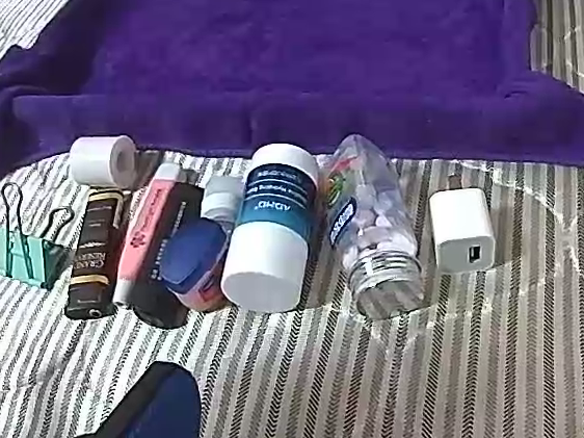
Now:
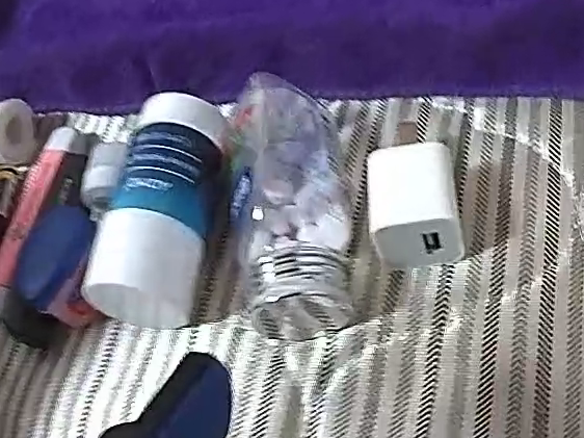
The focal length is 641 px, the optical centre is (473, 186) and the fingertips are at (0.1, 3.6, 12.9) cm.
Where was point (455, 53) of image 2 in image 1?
[485, 132]
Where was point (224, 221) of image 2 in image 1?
[321, 235]
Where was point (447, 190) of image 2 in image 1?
[486, 219]
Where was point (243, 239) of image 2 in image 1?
[345, 246]
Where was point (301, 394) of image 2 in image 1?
[384, 353]
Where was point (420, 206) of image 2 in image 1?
[469, 228]
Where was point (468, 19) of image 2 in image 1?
[493, 108]
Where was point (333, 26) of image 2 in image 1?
[392, 105]
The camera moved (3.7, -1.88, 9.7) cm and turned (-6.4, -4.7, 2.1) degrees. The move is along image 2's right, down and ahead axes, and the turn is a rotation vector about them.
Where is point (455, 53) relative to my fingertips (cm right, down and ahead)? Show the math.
Same point in image 1: (485, 132)
Lens distortion: small
With the camera's turn undone = (485, 132) rotated by (6.4, 4.7, -2.1) degrees = (535, 57)
Parallax in x = 535 - 455 = 80 px
Pixels from centre = 535 - 473 = 62 px
Depth = (focal length * move right - pixels from centre * move ahead) / parallax = (641 * 3.7 - 62 * 9.7) / 80 = (2371.7 - 601.4) / 80 = 1770.3 / 80 = 22.1 cm
Right of the camera = (x - centre x) * depth / focal length = (455 - 473) * 22.1 / 641 = -0.6 cm
Down from the camera = (y - centre y) * depth / focal length = (53 - 186) * 22.1 / 641 = -4.6 cm
From the fingertips = (right, down, depth) - fingertips = (-0.6, -4.6, 22.1) - (0.1, 3.6, 12.9) = (-0.7, -8.2, 9.2) cm
Between the fingers? no
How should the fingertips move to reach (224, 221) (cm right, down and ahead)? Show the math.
Same point in image 1: (321, 235)
Lens distortion: noticeable, but triangulation still works here
With the camera's turn undone = (321, 235) rotated by (6.4, 4.7, -2.1) degrees = (377, 168)
Parallax in x = 377 - 224 = 153 px
Pixels from centre = 377 - 473 = -96 px
Depth = (focal length * move right - pixels from centre * move ahead) / parallax = (641 * 3.7 - (-96) * 9.7) / 153 = (2371.7 - (-931.2)) / 153 = 3302.9 / 153 = 21.6 cm
Right of the camera ≈ -8.8 cm
Down from the camera ≈ 1.2 cm
From the fingertips = (right, down, depth) - fingertips = (-8.8, 1.2, 21.6) - (0.1, 3.6, 12.9) = (-8.9, -2.4, 8.7) cm
Between the fingers? no
